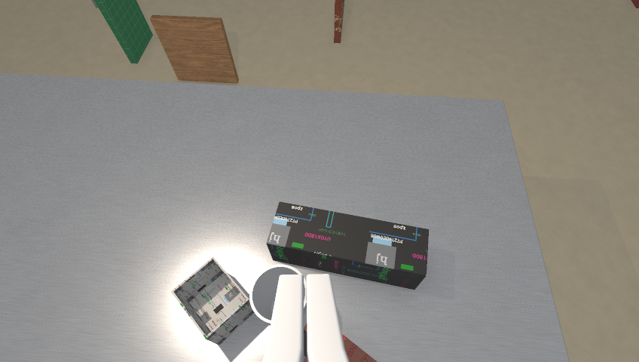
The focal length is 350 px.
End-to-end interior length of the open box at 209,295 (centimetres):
7.3
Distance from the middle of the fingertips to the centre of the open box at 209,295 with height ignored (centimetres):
15.8
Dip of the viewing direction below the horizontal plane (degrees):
58
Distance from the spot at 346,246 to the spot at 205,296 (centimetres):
21.7
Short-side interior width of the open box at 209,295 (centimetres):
6.1
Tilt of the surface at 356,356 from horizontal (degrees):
40
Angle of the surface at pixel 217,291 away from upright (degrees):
90
